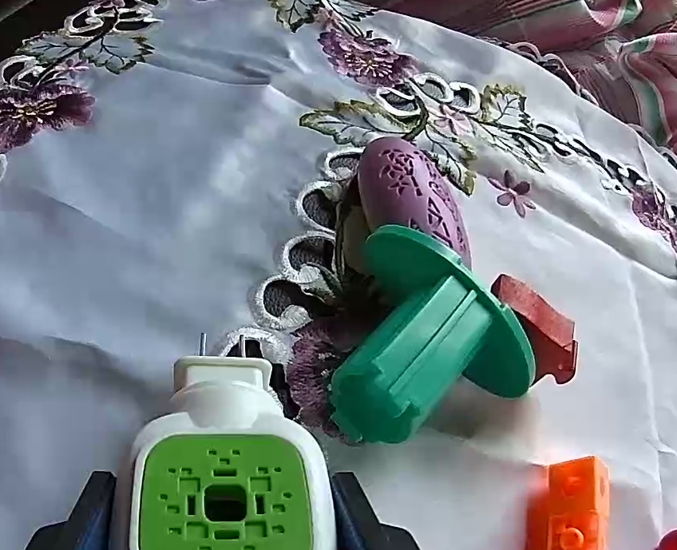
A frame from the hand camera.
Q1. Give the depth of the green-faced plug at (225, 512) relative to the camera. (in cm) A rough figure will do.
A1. Somewhere near 9 cm.

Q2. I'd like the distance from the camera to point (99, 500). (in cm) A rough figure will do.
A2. 9 cm from the camera.

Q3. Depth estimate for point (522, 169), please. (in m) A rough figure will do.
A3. That's 0.27 m.

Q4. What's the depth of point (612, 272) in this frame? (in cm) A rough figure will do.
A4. Depth: 25 cm.

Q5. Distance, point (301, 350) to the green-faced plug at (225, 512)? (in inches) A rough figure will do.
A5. The distance is about 3 in.

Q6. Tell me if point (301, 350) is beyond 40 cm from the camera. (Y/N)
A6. N

